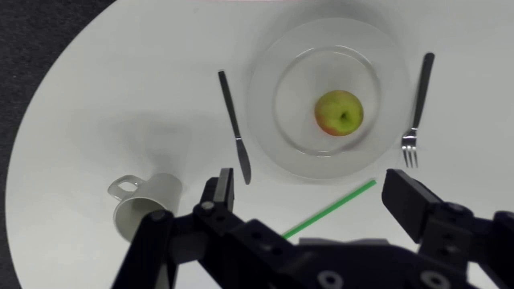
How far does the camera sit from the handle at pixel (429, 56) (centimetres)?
approx. 44.8 centimetres
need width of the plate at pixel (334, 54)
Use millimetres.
approx. 252 millimetres
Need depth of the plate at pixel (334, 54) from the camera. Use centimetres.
approx. 44.0 centimetres
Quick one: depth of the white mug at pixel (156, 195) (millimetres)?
approx. 422 millimetres
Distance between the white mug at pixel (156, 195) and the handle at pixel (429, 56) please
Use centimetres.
approx. 45.6 centimetres
